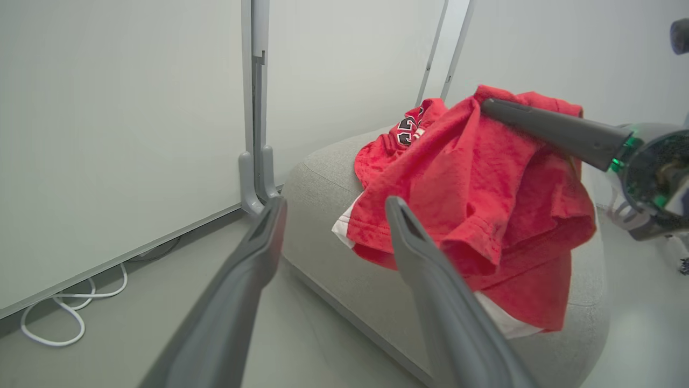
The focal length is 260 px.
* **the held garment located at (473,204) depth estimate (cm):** 17.3
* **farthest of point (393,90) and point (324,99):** point (393,90)
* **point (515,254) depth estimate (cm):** 19.2
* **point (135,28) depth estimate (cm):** 44.3
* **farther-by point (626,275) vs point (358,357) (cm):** 27.3
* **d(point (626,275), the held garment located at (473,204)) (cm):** 109.8
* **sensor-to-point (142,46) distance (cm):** 46.2
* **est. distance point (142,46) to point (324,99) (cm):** 54.9
